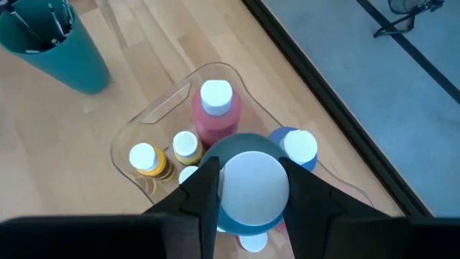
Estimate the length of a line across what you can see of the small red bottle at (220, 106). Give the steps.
Actual size: about 4.9 cm
Endpoints: (194, 121), (239, 96)
Size in pixels = sqrt((239 - 194)^2 + (121 - 96)^2) = 51 px
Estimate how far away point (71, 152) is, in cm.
34.2
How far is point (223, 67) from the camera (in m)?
0.398
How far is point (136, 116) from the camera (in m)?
0.364
